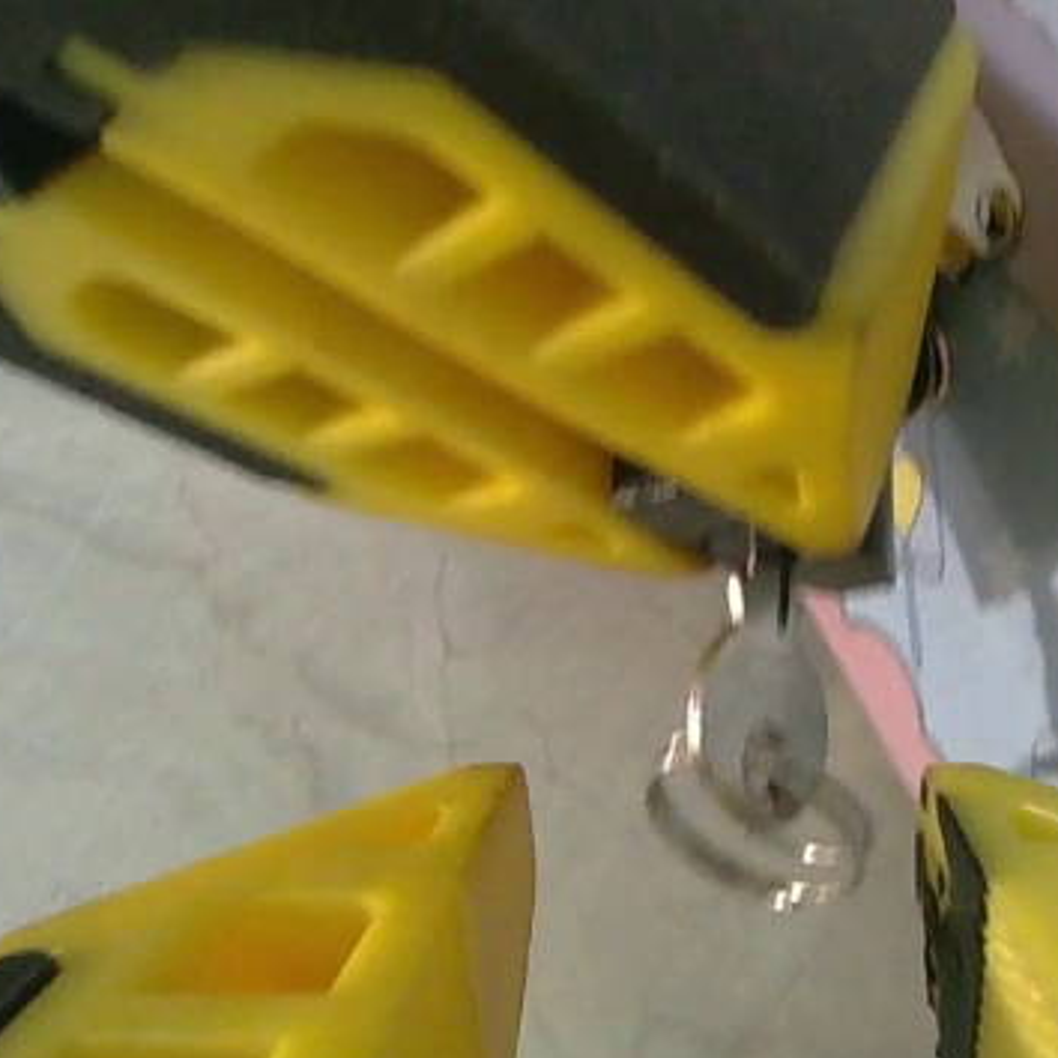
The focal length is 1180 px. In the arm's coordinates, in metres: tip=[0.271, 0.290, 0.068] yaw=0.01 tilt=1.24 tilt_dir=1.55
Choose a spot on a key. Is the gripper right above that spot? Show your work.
Key: pixel (760, 715)
Going straight down, the gripper lands at: (721, 845)
Offset right in the picture ≈ 0.003 m
Offset up in the picture ≈ 0.010 m
Picture right, in the arm's axes = (cos(yaw), sin(yaw)) = (cos(0.01), sin(0.01)) = (1.000, 0.010)
Picture up, in the arm's axes = (-sin(yaw), cos(yaw)) = (-0.010, 1.000)
Move = offset right * picture right + offset up * picture up = 0.003 * (1.000, 0.010) + 0.010 * (-0.010, 1.000) = (0.003, 0.010) m
Goal = tip + move = (0.271, 0.290) + (0.003, 0.010) = (0.274, 0.300) m
Length of the move = sqrt(0.003^2 + 0.010^2) = 0.010 m
Lined up (within 0.02 m)? 0.010 < 0.02, so yes
